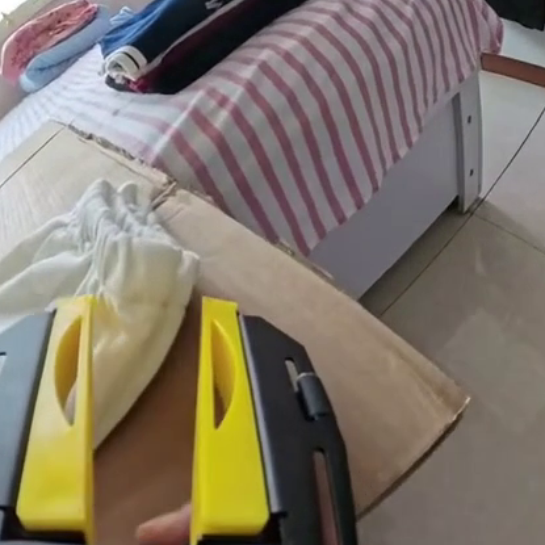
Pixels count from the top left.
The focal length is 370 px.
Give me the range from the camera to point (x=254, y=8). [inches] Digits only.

27.9

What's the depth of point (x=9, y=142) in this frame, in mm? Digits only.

1320

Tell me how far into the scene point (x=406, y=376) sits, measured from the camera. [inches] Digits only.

8.0

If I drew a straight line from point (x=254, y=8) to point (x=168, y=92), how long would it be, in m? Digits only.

0.279

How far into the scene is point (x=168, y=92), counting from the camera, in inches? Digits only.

26.7

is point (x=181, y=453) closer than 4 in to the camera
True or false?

False.

